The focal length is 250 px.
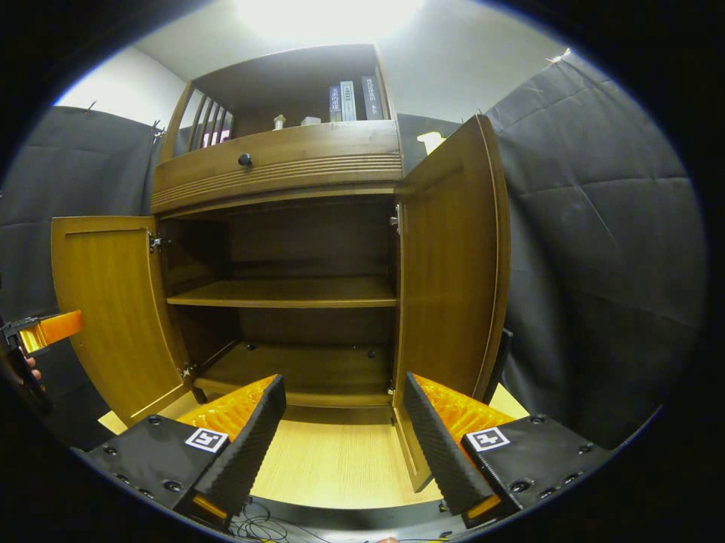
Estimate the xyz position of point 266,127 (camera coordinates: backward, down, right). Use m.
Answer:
(-0.650, -0.576, -0.321)

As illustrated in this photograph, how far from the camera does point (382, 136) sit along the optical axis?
35.9 cm

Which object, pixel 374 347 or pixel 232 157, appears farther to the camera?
pixel 374 347

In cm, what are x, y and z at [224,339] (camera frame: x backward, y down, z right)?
(-63.8, 24.2, -42.7)

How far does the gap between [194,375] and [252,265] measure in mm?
421

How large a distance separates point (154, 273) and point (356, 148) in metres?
0.498

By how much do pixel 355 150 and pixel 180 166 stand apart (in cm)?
37.2

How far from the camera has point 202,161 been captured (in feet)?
1.177

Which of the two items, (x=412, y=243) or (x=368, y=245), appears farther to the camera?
(x=368, y=245)

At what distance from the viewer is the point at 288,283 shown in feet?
1.955

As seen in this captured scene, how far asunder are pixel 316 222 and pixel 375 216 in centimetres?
17.7

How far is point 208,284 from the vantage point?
0.581 m

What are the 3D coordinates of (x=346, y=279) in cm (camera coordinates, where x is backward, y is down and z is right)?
(-62.4, 2.3, -4.2)

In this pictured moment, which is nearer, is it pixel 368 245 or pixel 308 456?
pixel 308 456

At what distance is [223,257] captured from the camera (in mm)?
666

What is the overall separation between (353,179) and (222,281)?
524 mm

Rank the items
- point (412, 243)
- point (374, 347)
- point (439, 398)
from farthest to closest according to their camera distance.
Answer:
1. point (374, 347)
2. point (412, 243)
3. point (439, 398)

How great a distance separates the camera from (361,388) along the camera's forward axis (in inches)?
19.63

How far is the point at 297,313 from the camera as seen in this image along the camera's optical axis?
2.422ft

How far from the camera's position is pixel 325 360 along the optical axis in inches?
25.34

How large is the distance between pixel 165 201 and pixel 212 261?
27.8 cm

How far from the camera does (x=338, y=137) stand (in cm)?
35.8

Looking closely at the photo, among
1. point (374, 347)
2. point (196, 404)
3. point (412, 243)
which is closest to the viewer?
point (412, 243)
